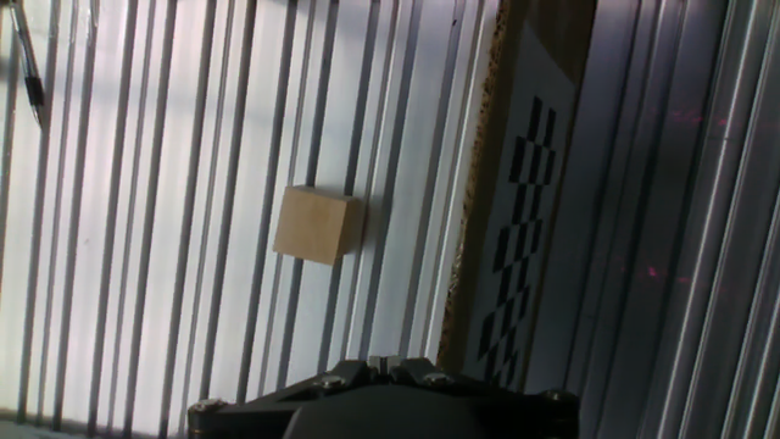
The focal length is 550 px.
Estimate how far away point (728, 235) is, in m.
0.52
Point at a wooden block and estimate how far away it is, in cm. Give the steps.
Location: (318, 229)
Edges: (312, 259), (326, 193)
Size in pixels = √((326 − 312)² + (259 − 193)²) = 67 px
Physical size ≈ 6.2 cm
Depth = focal length × physical size ÷ size in pixels = 550 × 6.2 ÷ 67 = 50.9 cm
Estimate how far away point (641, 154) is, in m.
0.52
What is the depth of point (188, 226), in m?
0.56
